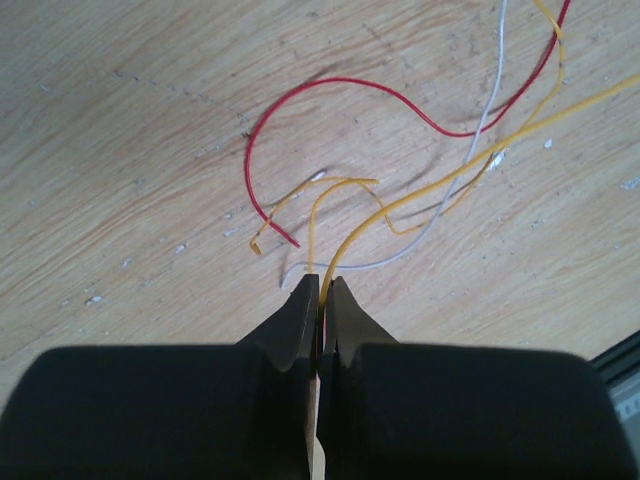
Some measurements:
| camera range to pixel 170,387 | 3 cm |
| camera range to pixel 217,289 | 22 cm |
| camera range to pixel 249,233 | 21 cm |
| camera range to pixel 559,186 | 25 cm |
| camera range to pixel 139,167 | 18 cm |
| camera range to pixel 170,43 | 16 cm |
